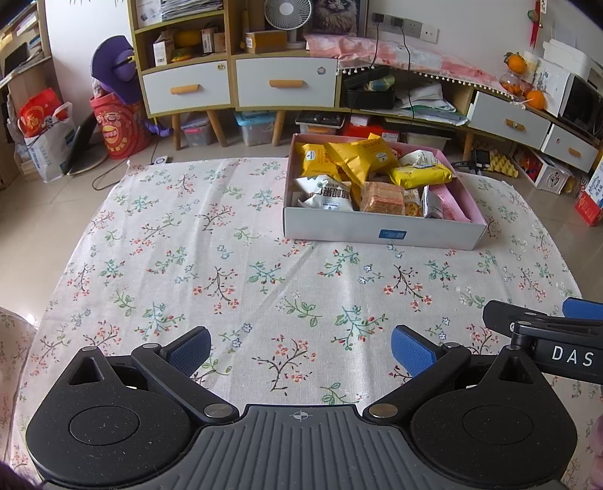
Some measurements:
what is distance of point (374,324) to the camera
About 25.8 cm from the camera.
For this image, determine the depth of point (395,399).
Roughly 6.4 cm.
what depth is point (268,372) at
About 23.2 cm.
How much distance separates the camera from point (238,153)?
About 108.4 cm from the camera.
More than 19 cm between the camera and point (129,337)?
yes
